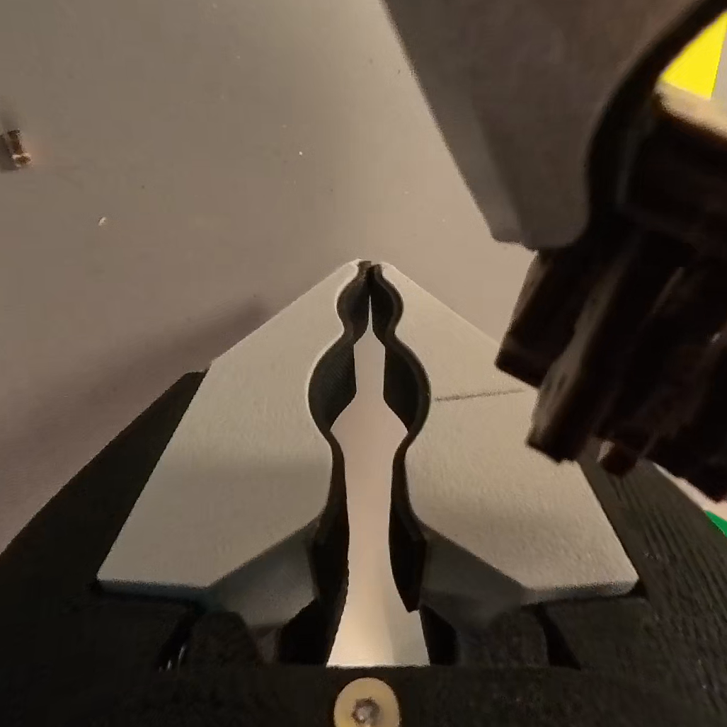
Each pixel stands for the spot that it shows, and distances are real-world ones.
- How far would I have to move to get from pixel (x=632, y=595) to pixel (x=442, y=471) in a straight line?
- Approximately 26 mm.
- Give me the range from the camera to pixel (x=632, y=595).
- Approximately 66 mm.
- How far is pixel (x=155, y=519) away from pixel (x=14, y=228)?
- Approximately 84 mm.
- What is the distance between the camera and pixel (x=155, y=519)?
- Approximately 74 mm.
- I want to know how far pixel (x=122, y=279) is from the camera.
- Approximately 139 mm.
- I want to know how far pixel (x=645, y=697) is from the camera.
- Approximately 55 mm.
